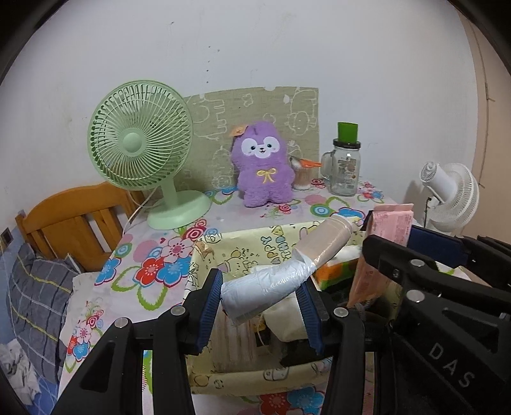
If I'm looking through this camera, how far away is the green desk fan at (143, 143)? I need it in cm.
27.5 centimetres

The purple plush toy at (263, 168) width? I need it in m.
0.135 metres

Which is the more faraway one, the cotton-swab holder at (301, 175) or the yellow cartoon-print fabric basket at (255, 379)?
The cotton-swab holder

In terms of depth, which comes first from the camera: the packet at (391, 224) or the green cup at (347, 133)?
The packet

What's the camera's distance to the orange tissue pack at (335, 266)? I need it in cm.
18.5 centimetres

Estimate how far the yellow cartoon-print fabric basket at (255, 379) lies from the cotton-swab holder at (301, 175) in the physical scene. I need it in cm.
47.8 centimetres

